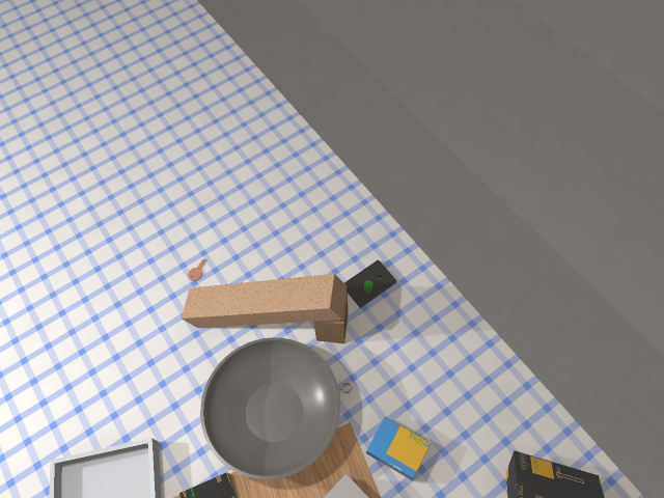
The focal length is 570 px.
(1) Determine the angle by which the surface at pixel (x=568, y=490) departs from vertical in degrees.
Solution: 48
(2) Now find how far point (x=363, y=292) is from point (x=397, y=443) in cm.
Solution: 23.8
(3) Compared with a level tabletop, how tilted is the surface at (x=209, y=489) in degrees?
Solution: 8
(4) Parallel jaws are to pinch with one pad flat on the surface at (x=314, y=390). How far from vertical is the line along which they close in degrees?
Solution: 28
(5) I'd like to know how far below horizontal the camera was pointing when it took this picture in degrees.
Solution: 62
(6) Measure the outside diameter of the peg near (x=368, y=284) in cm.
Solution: 1.4
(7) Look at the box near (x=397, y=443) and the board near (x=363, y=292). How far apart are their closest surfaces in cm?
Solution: 17.6
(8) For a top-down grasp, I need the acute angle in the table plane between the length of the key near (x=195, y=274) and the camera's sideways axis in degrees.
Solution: 82
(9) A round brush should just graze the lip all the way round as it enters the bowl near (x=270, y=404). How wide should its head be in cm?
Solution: 18.6
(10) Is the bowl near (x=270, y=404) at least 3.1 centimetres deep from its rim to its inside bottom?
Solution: Yes
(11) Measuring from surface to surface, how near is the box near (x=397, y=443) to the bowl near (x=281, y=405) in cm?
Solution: 5.1
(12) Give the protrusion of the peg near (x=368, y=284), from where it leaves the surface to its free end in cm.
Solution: 1.7
